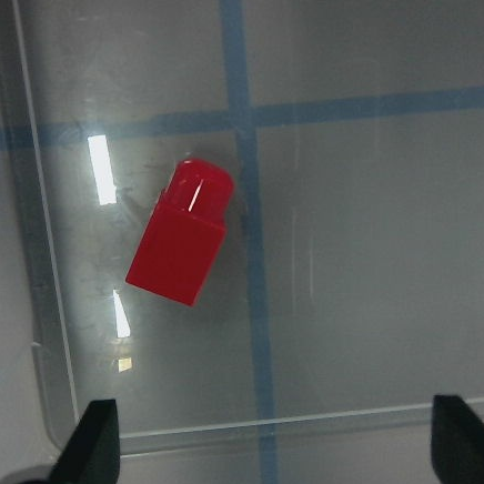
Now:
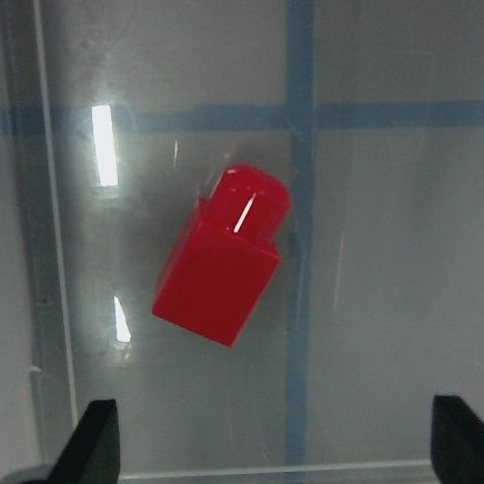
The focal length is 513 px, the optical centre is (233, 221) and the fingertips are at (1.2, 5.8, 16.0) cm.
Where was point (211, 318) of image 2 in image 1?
[174, 280]
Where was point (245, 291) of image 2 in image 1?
[201, 257]
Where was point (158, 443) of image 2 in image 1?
[147, 404]
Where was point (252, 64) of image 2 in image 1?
[197, 78]
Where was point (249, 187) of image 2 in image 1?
[197, 175]
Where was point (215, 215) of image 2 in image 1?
[172, 200]
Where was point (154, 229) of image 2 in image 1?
[130, 217]
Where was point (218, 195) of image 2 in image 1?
[173, 184]
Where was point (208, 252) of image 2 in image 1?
[168, 228]
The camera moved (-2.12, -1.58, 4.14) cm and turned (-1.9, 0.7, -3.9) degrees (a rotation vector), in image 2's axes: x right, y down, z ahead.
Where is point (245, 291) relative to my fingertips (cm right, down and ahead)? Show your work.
Match in image 1: (201, 257)
Lens distortion: small
Without the rotation = (201, 257) rotated by (1.9, -0.7, 3.9) degrees = (193, 238)
Parallax in y = 238 - 291 = -53 px
Pixels from centre = 238 - 221 = 17 px
Depth = (focal length * move down - pixels from centre * move ahead) / parallax = (513 * (-1.58) - 17 * 4.14) / (-53) = (-810.54 - 70.38) / (-53) = -880.92 / (-53) = 16.6 cm
Right of the camera = (x - centre x) * depth / focal length = (245 - 233) * 16.6 / 513 = 0.4 cm
Down from the camera = (y - centre y) * depth / focal length = (291 - 221) * 16.6 / 513 = 2.3 cm
From the fingertips = (right, down, depth) - fingertips = (0.4, 2.3, 16.6) - (1.2, 5.8, 16.0) = (-0.8, -3.5, 0.6) cm
Between the fingers? no
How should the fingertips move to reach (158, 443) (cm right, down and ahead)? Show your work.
Match in image 1: (147, 404)
Lens distortion: small
Without the rotation = (147, 404) rotated by (1.9, -0.7, 3.9) degrees = (130, 379)
Parallax in y = 379 - 443 = -64 px
Pixels from centre = 379 - 221 = 158 px
Depth = (focal length * move down - pixels from centre * move ahead) / parallax = (513 * (-1.58) - 158 * 4.14) / (-64) = (-810.54 - 654.12) / (-64) = -1464.66 / (-64) = 22.9 cm
Right of the camera = (x - centre x) * depth / focal length = (158 - 233) * 22.9 / 513 = -3.3 cm
Down from the camera = (y - centre y) * depth / focal length = (443 - 221) * 22.9 / 513 = 9.9 cm
From the fingertips = (right, down, depth) - fingertips = (-3.3, 9.9, 22.9) - (1.2, 5.8, 16.0) = (-4.5, 4.1, 6.9) cm
Between the fingers? no
